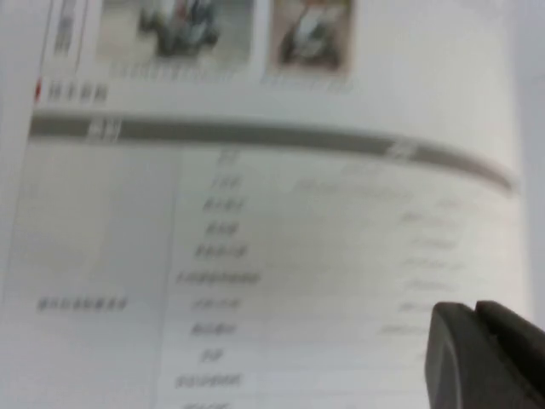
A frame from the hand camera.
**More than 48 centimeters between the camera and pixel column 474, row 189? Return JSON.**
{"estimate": false}

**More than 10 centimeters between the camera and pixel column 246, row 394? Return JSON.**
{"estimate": true}

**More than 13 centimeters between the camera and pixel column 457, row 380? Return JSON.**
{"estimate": false}

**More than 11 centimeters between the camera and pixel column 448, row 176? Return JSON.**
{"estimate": true}

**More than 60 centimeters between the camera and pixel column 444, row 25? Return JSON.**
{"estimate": false}

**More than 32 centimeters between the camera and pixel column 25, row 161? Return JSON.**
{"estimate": false}

